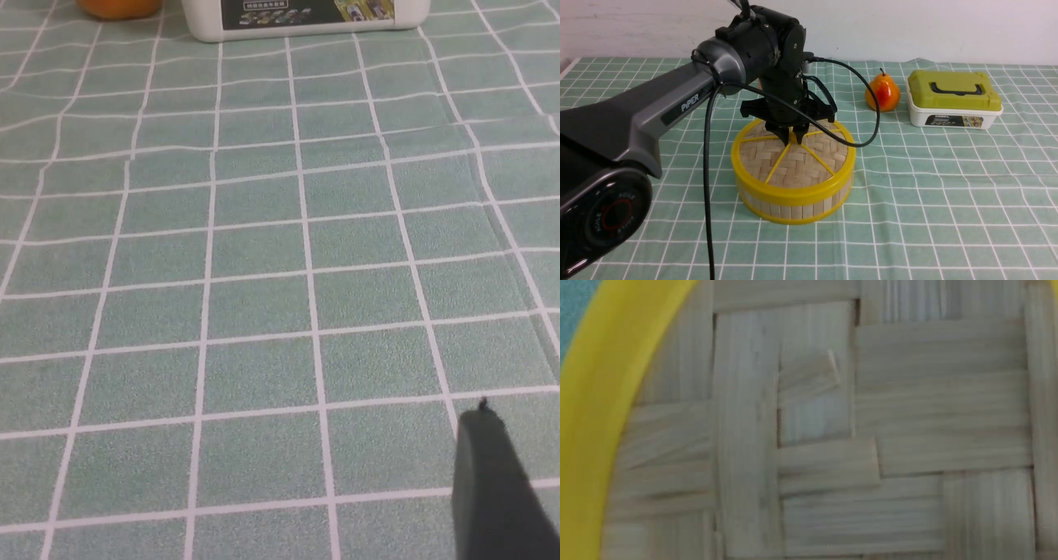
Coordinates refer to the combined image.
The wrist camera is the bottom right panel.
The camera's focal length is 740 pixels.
Prompt: Judge whether the spot at pixel (984, 431) lies more than 0.06 m away from the camera.
Response: Yes.

Prompt: depth of the spot at pixel (825, 529)
Response: 0.139 m.

Prompt: distance from the spot at pixel (825, 529) to the spot at pixel (984, 431)?
Response: 0.035 m.

Prompt: What depth would a depth sensor at the camera report for the spot at pixel (849, 367)?
Response: 0.141 m.

Prompt: How far into the scene is the spot at pixel (942, 531), counting from the camera?
Response: 0.135 m.

Prompt: Depth to the spot at pixel (785, 365), please.
Response: 0.143 m.

Prompt: depth from camera for the spot at pixel (869, 398)
Response: 0.139 m.

